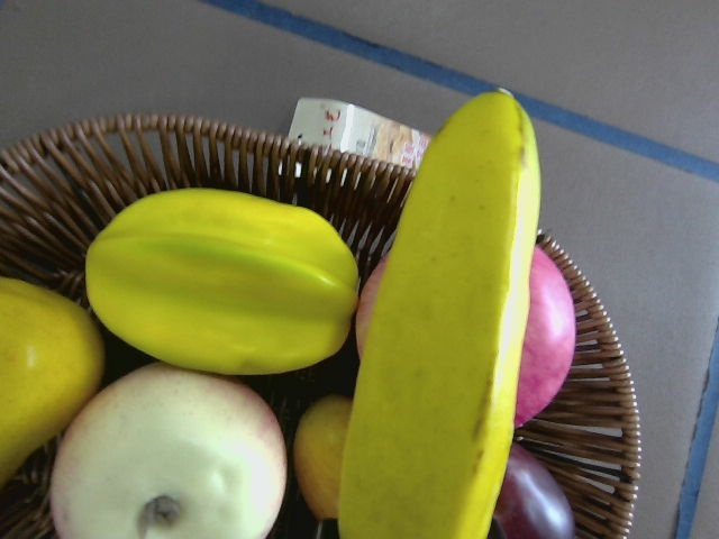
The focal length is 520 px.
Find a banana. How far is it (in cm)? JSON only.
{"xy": [435, 392], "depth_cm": 11.7}
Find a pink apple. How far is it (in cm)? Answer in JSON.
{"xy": [173, 454], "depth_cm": 16.6}
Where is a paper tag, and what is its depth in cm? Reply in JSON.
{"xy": [333, 124], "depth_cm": 25.3}
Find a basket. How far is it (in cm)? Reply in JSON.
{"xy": [73, 174], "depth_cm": 21.0}
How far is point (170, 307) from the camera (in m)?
0.17
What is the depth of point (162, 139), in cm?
20.8
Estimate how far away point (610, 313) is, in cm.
27.3
